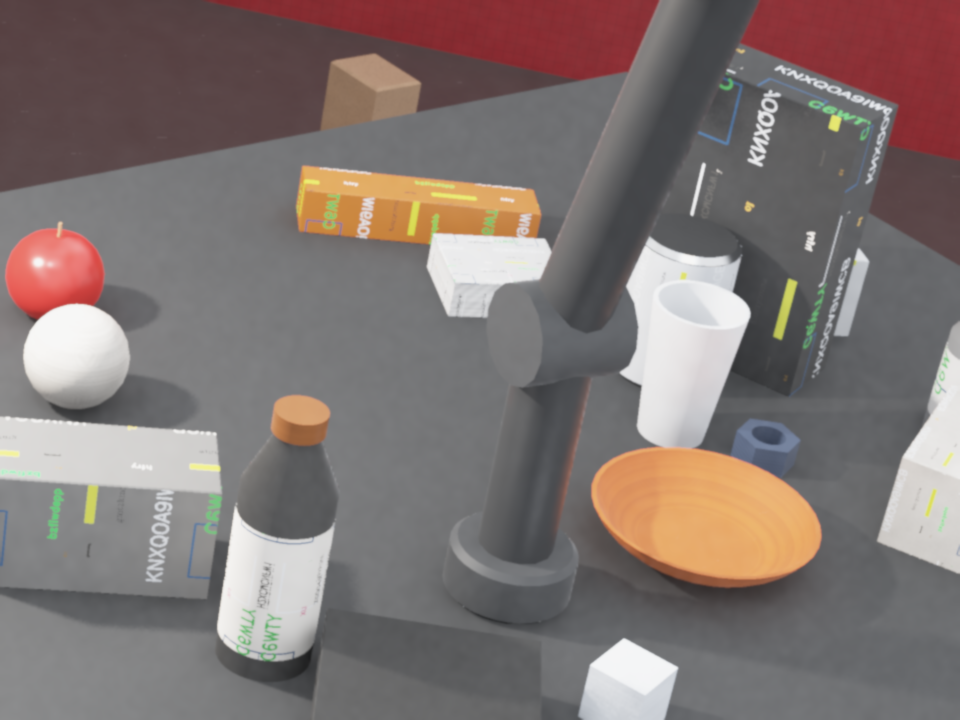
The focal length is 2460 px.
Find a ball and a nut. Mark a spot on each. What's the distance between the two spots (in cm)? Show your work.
Ball: pixel (76, 356), depth ≈ 154.4 cm
Nut: pixel (766, 446), depth ≈ 165.8 cm
Difference in the image plane ≈ 45.1 cm
Depth difference = 165.8 − 154.4 = 11.4 cm
Distance = √(difference in the image plane² + depth difference²) = √(45.1² + 11.4²) = 46.5 cm
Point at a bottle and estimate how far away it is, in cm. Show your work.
Pixel: (279, 548)
Edge pixels: (232, 530), (330, 546)
Apparent size = √((330 − 232)² + (546 − 530)²) = 99 px
Real size ≈ 5.4 cm
Depth = focal length × real size ÷ apparent size = 2460 × 5.4 ÷ 99 = 134.2 cm
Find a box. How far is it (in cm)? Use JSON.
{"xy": [481, 268], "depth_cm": 179.2}
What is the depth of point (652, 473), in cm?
160.8
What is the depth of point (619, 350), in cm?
139.3
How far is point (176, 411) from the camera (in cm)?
160.5
